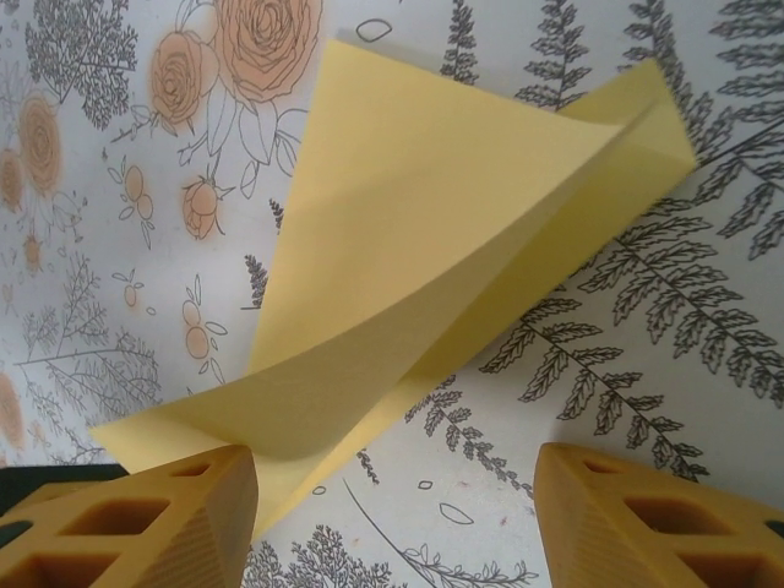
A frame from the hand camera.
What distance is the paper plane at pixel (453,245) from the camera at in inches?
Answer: 3.8
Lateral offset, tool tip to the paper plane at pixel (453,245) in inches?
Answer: right 0.5
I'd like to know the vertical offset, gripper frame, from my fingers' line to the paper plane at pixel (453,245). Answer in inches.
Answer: up 1.5
